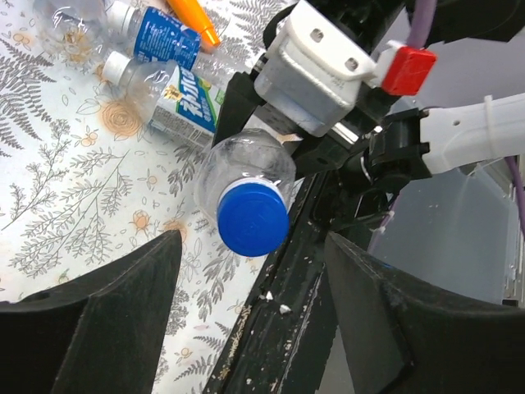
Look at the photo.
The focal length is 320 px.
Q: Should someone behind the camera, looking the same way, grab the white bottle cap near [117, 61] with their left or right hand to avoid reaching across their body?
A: Left
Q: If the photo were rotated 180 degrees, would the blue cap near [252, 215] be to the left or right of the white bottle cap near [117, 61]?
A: Left
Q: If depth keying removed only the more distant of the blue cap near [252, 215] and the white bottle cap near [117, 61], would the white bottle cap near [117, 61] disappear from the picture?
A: Yes
